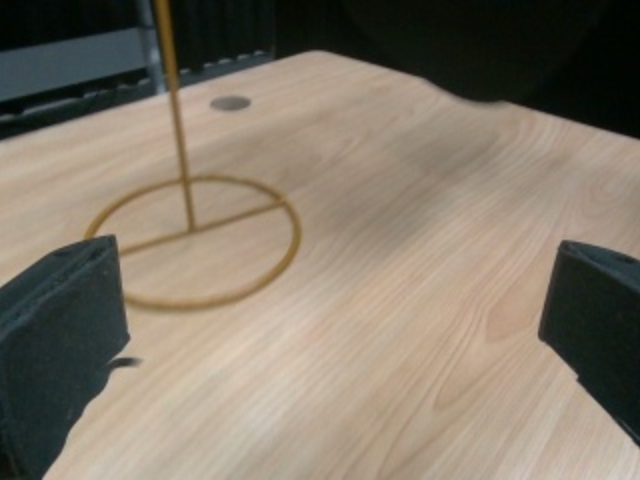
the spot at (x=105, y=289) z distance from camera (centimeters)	8.1
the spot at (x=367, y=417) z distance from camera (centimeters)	21.7
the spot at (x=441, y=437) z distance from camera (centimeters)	21.2
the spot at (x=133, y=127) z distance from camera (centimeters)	46.6
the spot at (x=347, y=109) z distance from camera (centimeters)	52.6
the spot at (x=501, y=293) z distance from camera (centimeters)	29.1
